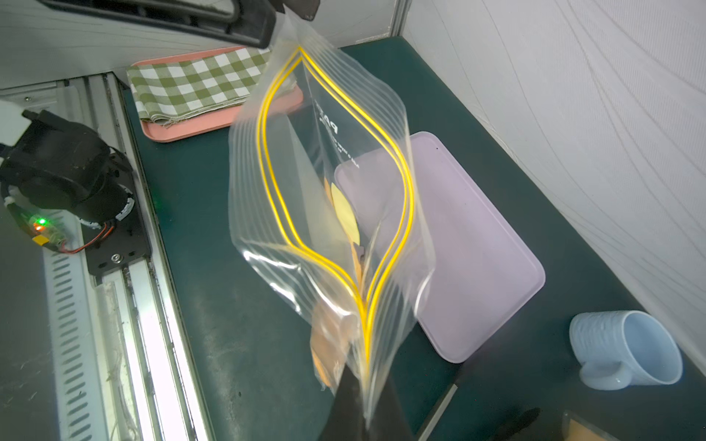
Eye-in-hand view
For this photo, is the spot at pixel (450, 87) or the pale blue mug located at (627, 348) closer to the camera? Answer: the pale blue mug located at (627, 348)
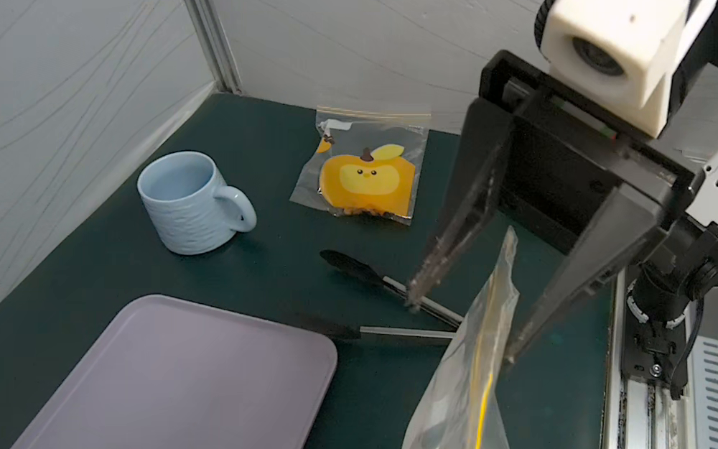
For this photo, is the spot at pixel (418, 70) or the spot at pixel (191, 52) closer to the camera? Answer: the spot at pixel (418, 70)
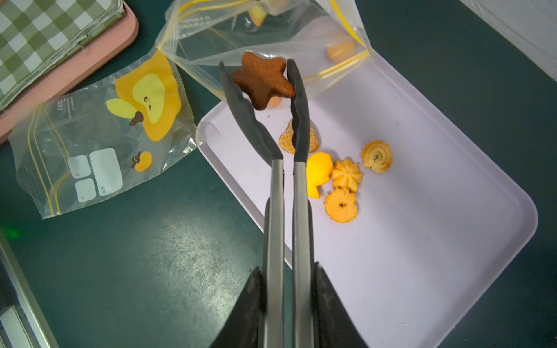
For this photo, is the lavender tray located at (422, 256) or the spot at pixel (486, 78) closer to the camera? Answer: the lavender tray located at (422, 256)
